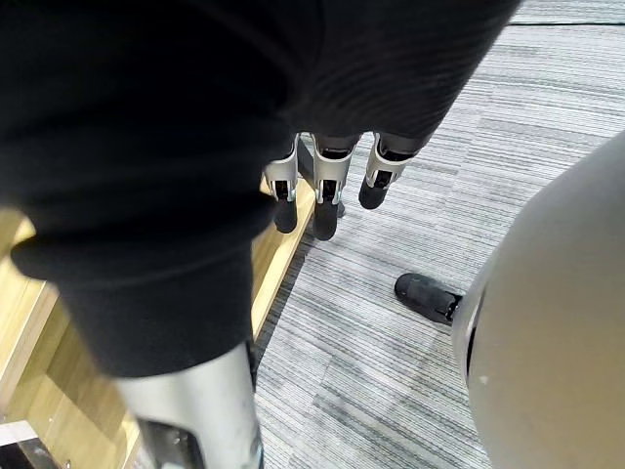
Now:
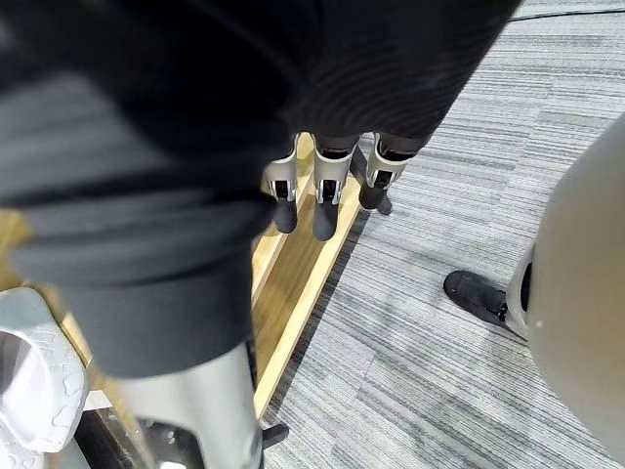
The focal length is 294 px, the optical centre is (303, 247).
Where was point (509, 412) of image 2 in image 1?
[457, 409]
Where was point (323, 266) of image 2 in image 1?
[277, 271]
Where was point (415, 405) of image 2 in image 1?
[370, 408]
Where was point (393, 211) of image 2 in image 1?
[346, 214]
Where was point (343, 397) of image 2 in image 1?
[300, 404]
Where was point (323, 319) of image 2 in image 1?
[279, 326]
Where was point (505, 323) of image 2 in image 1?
[452, 323]
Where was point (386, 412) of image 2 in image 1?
[342, 417]
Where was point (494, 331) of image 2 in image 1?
[442, 331]
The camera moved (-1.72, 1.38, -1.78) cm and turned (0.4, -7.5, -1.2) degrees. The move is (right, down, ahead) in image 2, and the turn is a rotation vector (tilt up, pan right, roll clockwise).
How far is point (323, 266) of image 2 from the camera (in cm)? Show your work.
Same point in image 1: (277, 271)
Lens distortion: small
Without the rotation = (277, 271) rotated by (-0.4, 7.5, 1.2) degrees = (315, 273)
Parallax in x = 315 - 323 = -8 px, too small to triangulate
Depth by eye ≈ 56.8 cm
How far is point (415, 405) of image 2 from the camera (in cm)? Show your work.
Same point in image 1: (370, 408)
Lens distortion: small
Without the rotation = (370, 408) rotated by (-0.4, 7.5, 1.2) degrees = (409, 419)
Parallax in y = 419 - 405 = 14 px
Pixels from centre = 419 - 247 = 172 px
Depth = (focal length × move down - pixels from centre × move ahead) / parallax = (294 × 1.38 - 172 × (-1.78)) / 14 = (405.72 - (-306.16)) / 14 = 711.88 / 14 = 50.8 cm
